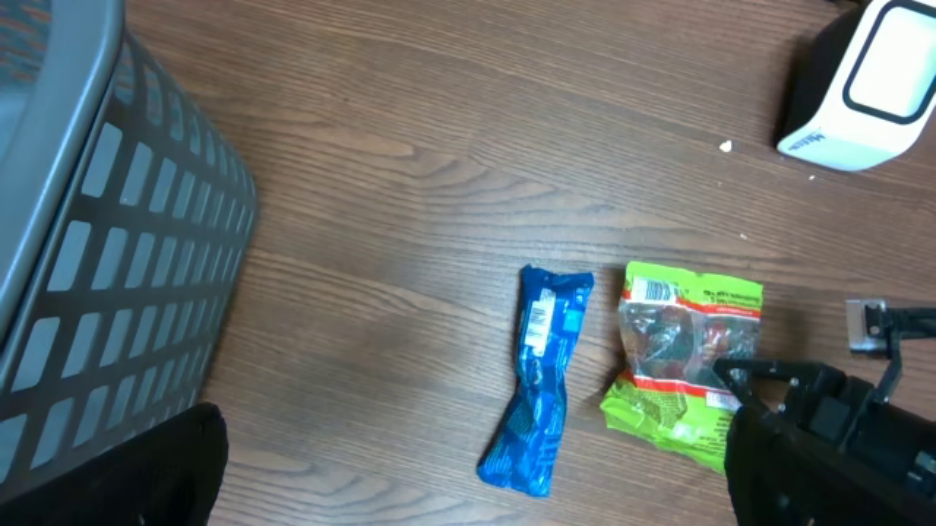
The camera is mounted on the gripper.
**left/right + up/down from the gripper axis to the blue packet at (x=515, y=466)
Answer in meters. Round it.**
right: 0.04 meters, down: 0.24 meters

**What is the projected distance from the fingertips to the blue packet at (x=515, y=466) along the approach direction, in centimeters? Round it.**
20 centimeters

